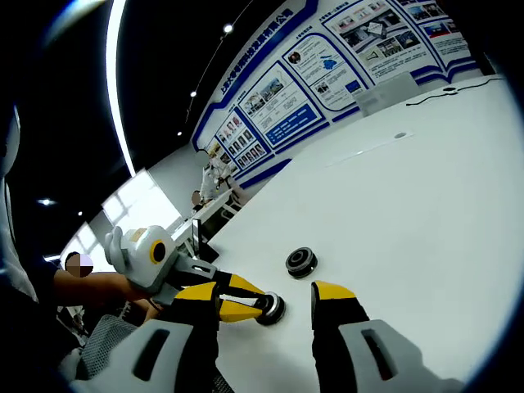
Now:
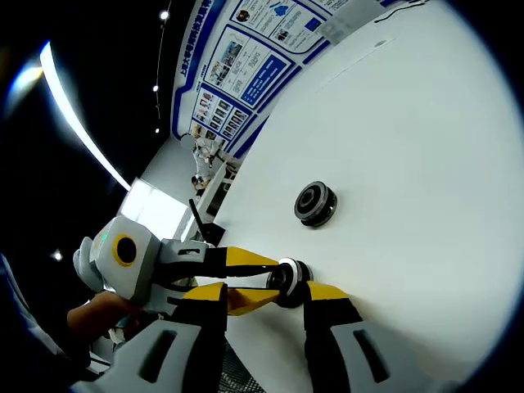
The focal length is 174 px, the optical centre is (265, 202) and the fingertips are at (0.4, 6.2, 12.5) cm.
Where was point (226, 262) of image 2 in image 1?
[229, 283]
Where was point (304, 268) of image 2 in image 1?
[281, 302]
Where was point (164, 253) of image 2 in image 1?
[179, 262]
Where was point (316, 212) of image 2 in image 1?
[300, 268]
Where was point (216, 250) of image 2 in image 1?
[223, 273]
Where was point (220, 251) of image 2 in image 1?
[226, 275]
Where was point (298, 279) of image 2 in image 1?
[276, 307]
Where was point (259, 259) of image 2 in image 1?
[253, 287]
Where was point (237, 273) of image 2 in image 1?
[233, 293]
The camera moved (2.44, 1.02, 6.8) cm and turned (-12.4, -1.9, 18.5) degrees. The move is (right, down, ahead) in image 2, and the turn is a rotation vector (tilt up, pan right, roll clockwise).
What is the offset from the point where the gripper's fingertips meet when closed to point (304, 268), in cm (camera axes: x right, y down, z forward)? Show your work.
Match in image 1: (281, 302)
Lens distortion: too large to triangulate
Depth by eye: about 13.2 cm
Right of the camera: about 3.2 cm
Down from the camera: about 5.4 cm
From the fingertips = (right, down, depth) - fingertips = (3.2, 5.4, 13.2) - (0.4, 6.2, 12.5) = (2.8, -0.8, 0.7) cm
If I closed now, would that point be between the fingertips? maybe
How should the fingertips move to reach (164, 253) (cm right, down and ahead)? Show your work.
Match in image 1: (179, 262)
Lens distortion: too large to triangulate
Depth by eye: about 14.9 cm
Right of the camera: about -10.2 cm
Down from the camera: about 5.2 cm
From the fingertips = (right, down, depth) - fingertips = (-10.2, 5.2, 14.9) - (0.4, 6.2, 12.5) = (-10.6, -1.0, 2.4) cm
If I closed now, would that point be between the fingertips? no
